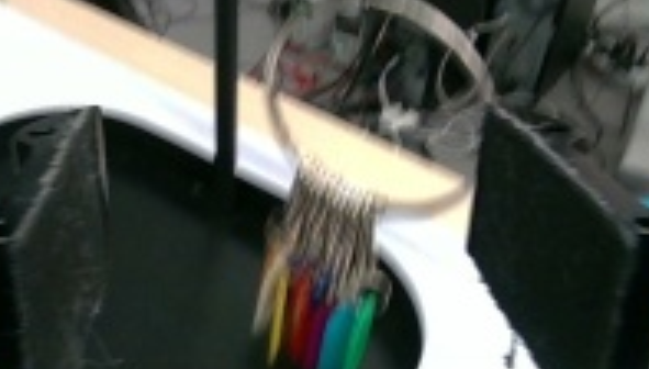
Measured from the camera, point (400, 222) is 43.1 centimeters away.
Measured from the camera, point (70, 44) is 56.4 centimeters away.
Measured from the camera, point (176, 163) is 42.9 centimeters away.
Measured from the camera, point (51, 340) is 8.4 centimeters away.
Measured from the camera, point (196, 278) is 37.7 centimeters away.
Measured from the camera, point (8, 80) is 51.6 centimeters away.
